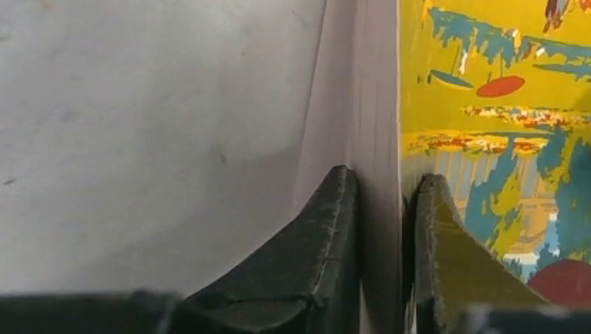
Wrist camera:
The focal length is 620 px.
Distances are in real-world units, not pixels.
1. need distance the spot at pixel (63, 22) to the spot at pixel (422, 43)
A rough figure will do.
8 cm
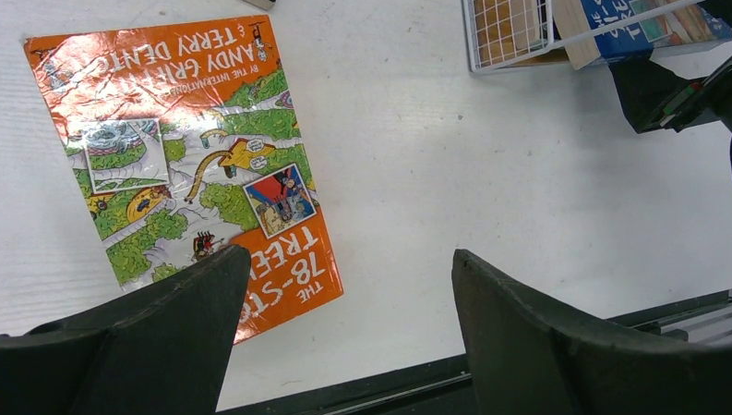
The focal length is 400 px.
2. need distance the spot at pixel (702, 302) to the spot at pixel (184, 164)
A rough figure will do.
73 cm
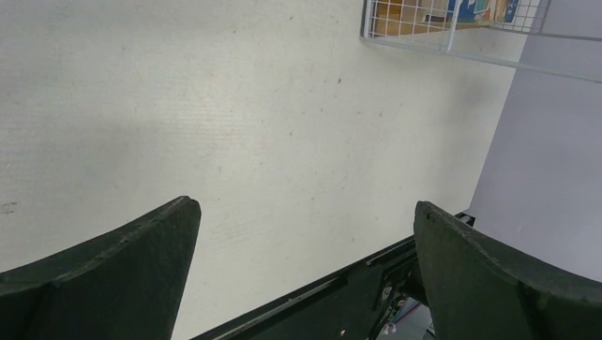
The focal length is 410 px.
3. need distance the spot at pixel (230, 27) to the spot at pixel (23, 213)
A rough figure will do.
15 cm
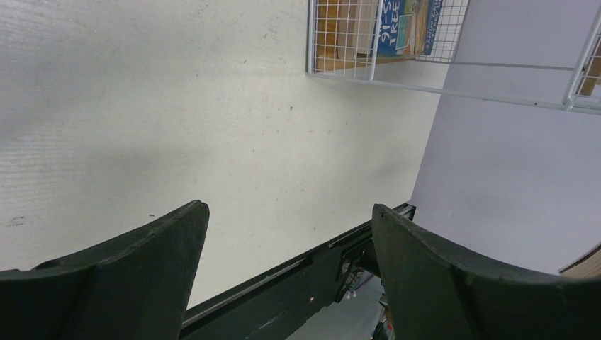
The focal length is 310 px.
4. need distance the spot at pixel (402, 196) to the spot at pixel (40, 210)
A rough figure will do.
74 cm
